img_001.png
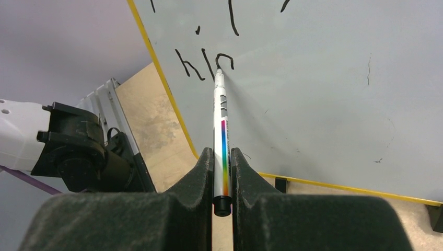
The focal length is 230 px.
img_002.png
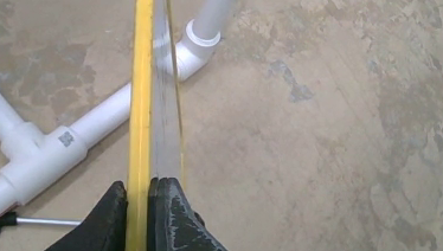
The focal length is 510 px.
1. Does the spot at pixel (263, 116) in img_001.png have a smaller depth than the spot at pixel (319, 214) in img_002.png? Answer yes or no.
Yes
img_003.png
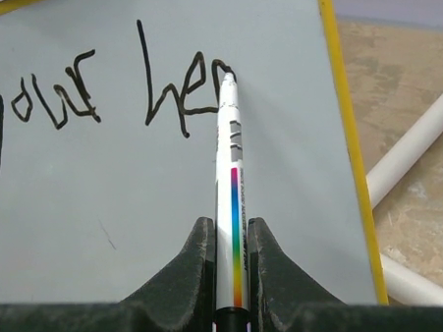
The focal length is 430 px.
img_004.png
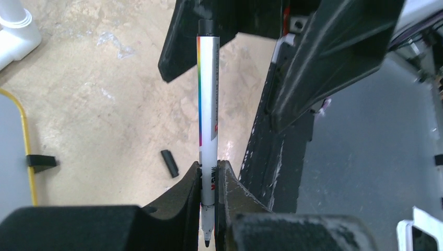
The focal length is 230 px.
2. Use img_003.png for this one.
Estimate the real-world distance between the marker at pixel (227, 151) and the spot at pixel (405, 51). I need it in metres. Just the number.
0.446
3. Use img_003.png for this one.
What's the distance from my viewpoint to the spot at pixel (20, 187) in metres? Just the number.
0.266
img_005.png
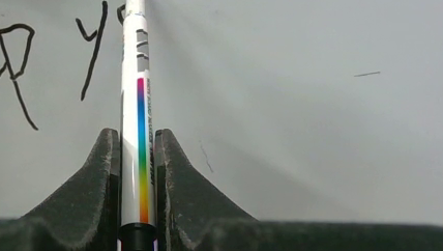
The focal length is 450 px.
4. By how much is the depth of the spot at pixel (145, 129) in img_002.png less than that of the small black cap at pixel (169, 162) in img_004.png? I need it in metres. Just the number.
0.177
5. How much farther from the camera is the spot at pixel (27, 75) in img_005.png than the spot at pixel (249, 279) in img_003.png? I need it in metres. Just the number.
0.114
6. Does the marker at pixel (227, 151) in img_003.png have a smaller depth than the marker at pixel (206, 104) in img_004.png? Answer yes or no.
No
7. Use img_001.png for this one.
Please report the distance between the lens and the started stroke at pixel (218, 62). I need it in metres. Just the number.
0.211
